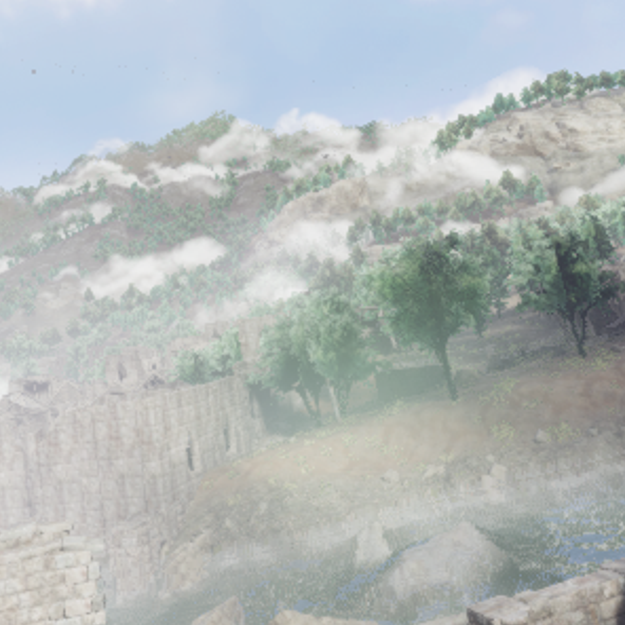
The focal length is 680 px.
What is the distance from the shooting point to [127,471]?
47.6m

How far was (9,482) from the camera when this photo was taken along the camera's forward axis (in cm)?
5010

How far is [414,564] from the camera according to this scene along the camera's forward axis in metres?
34.8

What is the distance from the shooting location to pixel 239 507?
48630mm

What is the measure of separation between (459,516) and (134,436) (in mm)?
20976

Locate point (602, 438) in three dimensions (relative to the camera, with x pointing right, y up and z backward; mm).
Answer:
(17930, -7261, -48493)

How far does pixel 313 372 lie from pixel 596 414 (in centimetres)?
2174

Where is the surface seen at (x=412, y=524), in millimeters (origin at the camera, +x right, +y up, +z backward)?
(5274, -11566, -43371)

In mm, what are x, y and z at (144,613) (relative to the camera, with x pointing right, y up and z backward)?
(-9359, -15565, -39398)

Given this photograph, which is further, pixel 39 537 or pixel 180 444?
pixel 180 444

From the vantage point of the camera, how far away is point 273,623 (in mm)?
26479

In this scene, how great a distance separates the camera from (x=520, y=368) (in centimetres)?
5951

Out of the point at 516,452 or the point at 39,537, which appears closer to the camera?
the point at 39,537

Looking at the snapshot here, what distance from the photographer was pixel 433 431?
52.4 meters

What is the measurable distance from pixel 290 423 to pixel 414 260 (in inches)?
989

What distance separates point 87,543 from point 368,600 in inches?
669

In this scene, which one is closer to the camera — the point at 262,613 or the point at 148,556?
the point at 262,613

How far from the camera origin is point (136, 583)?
43.1 m

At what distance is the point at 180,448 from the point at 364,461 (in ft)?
42.9

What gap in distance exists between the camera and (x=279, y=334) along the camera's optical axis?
206ft

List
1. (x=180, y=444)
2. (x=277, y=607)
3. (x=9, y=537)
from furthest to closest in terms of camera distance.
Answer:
1. (x=180, y=444)
2. (x=277, y=607)
3. (x=9, y=537)

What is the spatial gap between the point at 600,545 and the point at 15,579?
28365 millimetres

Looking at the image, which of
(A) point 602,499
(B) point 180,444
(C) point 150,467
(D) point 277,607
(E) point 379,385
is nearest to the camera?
(D) point 277,607
